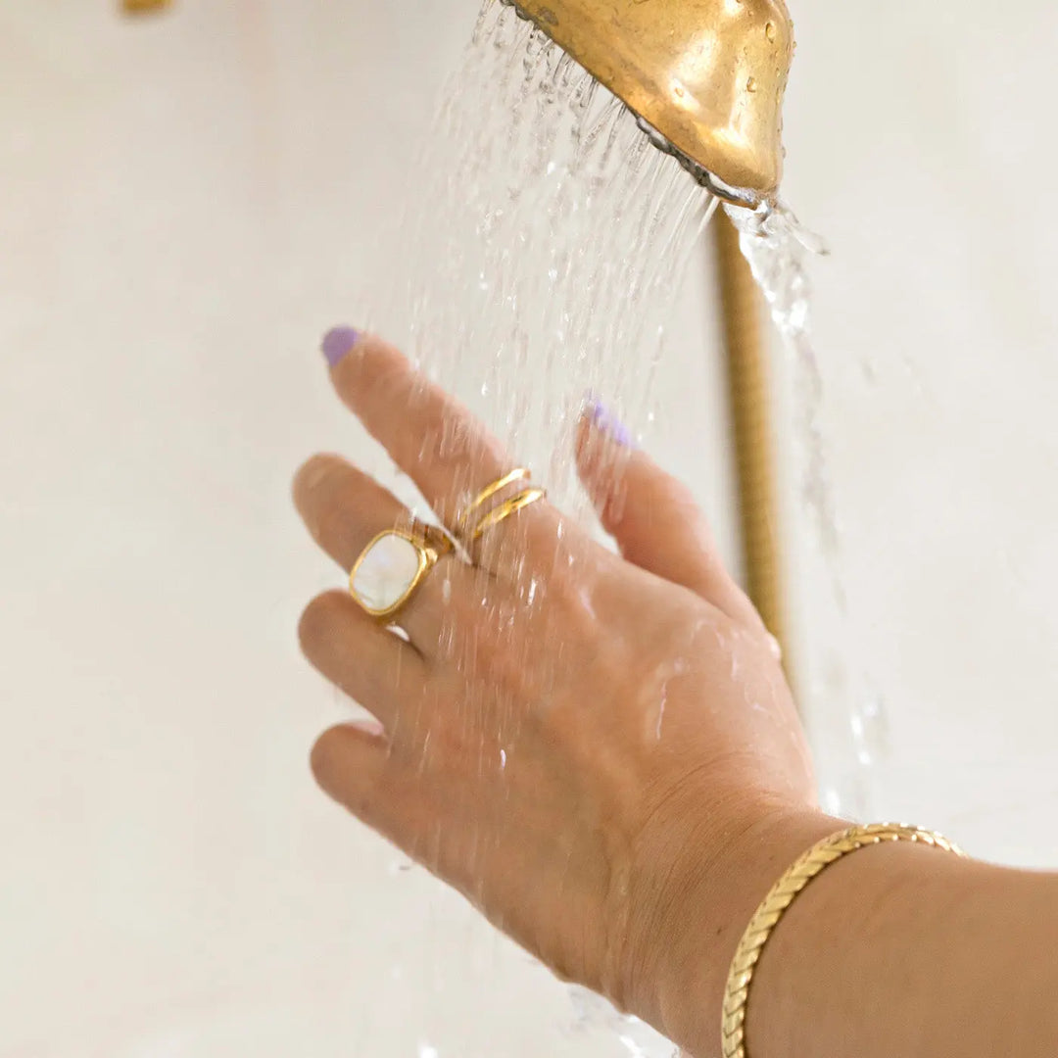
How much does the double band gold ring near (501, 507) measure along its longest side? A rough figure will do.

2 cm

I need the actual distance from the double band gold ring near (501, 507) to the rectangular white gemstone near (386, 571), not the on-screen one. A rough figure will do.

3 cm

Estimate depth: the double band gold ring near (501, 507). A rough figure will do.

41 cm

